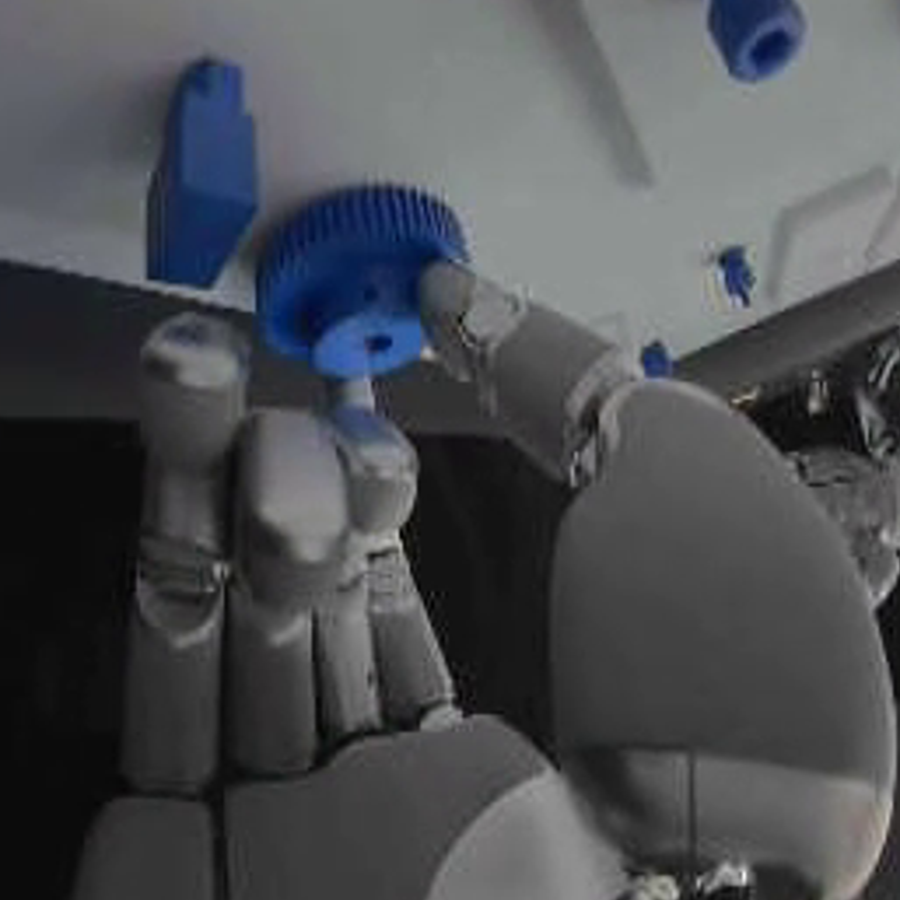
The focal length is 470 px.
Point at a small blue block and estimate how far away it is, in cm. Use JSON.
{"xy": [204, 190], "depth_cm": 5.7}
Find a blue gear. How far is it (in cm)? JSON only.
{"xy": [327, 267], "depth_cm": 11.3}
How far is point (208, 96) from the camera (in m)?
0.061
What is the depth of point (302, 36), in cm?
6.6
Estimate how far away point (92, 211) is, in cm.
8.0
